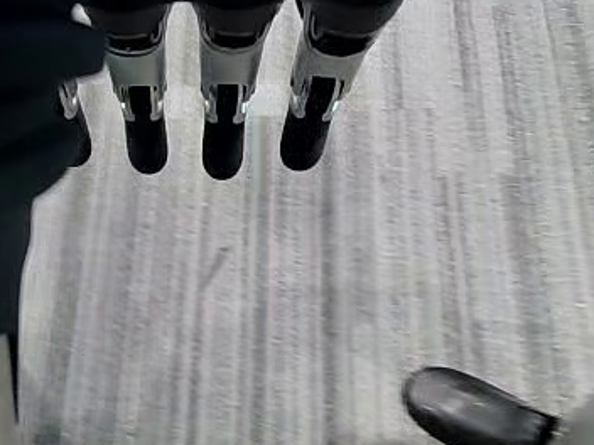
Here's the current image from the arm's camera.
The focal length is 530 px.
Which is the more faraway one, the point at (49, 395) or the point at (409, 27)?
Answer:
point at (409, 27)
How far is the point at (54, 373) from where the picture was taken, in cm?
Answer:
50.9
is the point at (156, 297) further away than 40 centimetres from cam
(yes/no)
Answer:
Yes
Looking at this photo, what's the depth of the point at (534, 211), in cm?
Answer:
61.3
